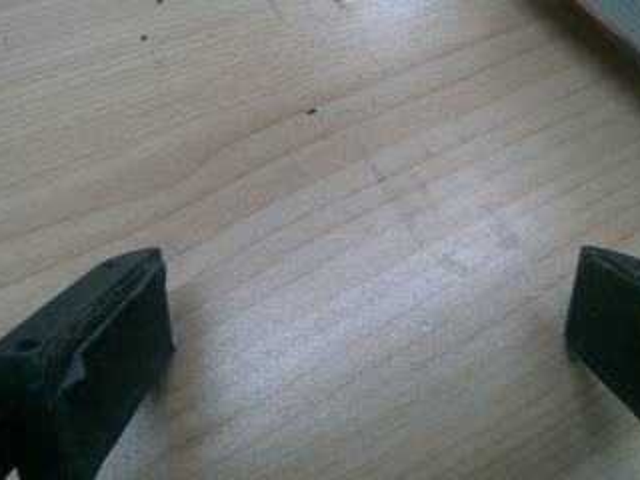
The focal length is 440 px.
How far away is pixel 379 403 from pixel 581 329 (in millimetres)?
44

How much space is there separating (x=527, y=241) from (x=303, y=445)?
0.241 feet

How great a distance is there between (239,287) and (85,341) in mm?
47

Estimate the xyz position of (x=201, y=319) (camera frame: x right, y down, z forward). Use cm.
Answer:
(-2.8, 1.9, 10.2)

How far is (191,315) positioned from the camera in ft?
0.34

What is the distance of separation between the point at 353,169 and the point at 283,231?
0.086 feet

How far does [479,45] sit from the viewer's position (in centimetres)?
13.9

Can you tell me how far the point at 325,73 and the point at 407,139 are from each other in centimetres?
3.4

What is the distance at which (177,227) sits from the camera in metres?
0.11

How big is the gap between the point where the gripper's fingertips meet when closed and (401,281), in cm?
1.2

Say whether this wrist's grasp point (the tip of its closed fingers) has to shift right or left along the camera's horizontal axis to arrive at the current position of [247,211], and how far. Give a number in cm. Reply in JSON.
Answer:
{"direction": "left", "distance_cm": 2.9}

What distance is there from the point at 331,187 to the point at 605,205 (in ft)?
0.24

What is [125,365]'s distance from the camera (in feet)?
0.23

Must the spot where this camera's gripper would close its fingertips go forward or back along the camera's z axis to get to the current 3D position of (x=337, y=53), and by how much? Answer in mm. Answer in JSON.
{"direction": "forward", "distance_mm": 24}

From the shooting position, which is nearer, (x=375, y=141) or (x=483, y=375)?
(x=483, y=375)

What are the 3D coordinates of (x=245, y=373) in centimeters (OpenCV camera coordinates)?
(-1.7, 3.0, 9.7)

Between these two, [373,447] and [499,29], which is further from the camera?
[499,29]

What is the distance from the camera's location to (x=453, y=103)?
129mm

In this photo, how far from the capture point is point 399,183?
11.7 centimetres

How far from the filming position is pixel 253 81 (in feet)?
0.43

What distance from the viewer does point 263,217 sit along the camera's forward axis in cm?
11.3

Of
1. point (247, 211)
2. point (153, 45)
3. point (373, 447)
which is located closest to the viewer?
point (373, 447)

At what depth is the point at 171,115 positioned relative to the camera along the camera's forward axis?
0.13 m

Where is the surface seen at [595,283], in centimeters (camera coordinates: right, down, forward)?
(5.1, 0.8, 8.0)

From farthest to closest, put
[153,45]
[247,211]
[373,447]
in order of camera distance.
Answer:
[153,45], [247,211], [373,447]

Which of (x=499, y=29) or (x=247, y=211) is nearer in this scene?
(x=247, y=211)

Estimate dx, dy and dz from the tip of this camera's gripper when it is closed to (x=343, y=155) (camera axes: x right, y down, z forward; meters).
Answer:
(-0.004, -0.031, 0.008)
